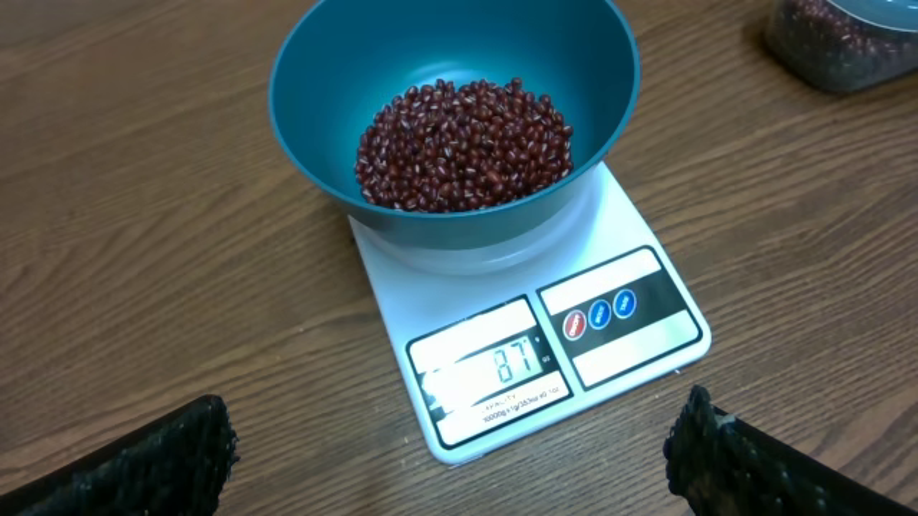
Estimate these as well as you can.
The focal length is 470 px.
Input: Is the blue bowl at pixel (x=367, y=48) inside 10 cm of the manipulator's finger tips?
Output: nope
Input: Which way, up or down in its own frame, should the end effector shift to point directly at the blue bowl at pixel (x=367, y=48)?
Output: Go up.
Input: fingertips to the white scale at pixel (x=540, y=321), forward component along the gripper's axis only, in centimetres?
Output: About 12.8 cm, forward only.
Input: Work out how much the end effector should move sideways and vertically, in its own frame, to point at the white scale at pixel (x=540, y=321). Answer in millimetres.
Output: It's 41 mm right and 60 mm down.
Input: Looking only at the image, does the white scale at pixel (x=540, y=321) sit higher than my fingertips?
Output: Yep.
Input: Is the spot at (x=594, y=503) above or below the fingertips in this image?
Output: The spot at (x=594, y=503) appears below the fingertips in the image.
